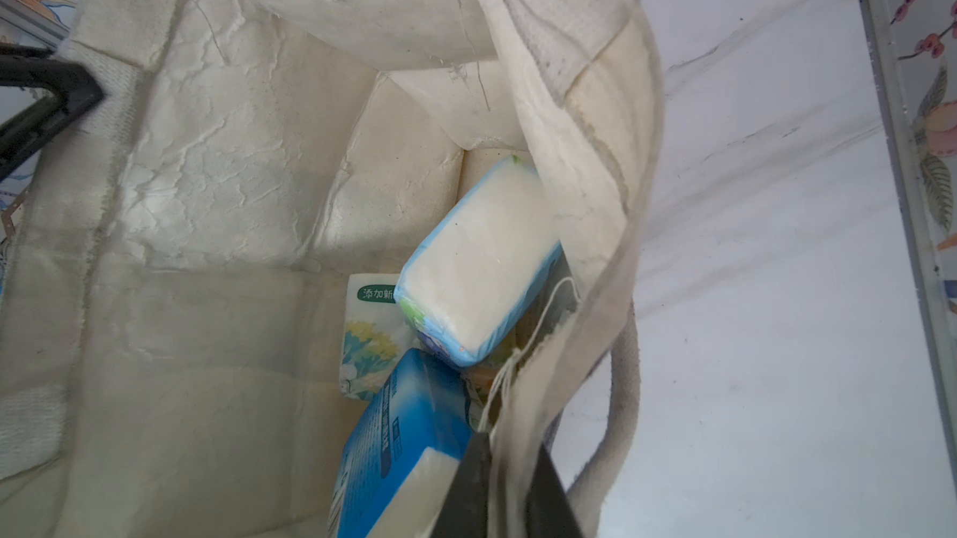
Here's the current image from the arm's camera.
> If the camera had to face the bag at (312, 78) squarely, which way would it rotate, left or right?
left
> Imagine wiping the image blank with a sideways stroke beginning at the left border. Does the bag at (312, 78) vanish ahead of the centre point?
yes
